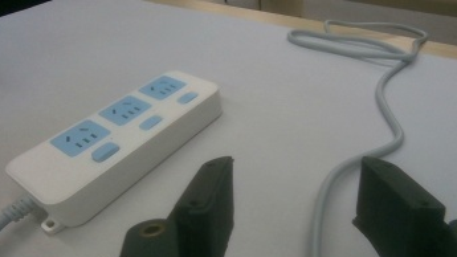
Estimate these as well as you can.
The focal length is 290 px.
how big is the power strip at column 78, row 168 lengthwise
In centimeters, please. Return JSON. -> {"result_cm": 15.9}
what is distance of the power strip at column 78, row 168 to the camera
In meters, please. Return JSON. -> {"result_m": 0.200}
